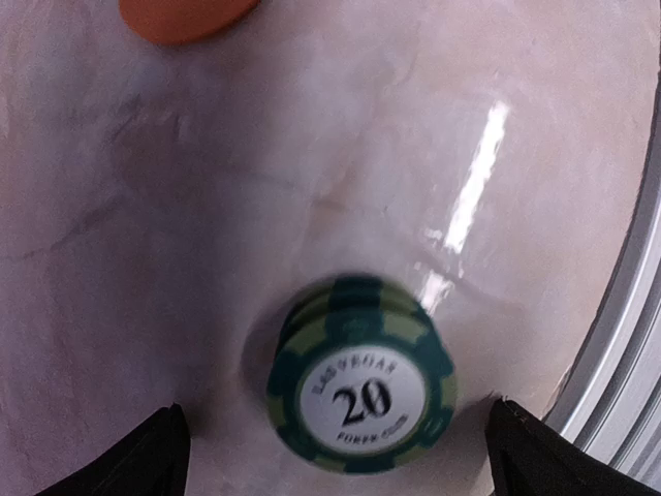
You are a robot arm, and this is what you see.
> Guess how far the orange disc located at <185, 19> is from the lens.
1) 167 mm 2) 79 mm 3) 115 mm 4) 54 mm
2) 79 mm
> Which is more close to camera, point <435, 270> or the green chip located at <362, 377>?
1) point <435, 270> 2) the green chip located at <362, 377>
2) the green chip located at <362, 377>
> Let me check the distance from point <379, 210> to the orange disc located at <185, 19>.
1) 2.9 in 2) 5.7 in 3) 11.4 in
1) 2.9 in
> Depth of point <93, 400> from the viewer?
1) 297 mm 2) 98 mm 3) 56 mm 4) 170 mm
2) 98 mm
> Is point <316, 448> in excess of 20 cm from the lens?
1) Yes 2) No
2) No
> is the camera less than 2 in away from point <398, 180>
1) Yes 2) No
2) No
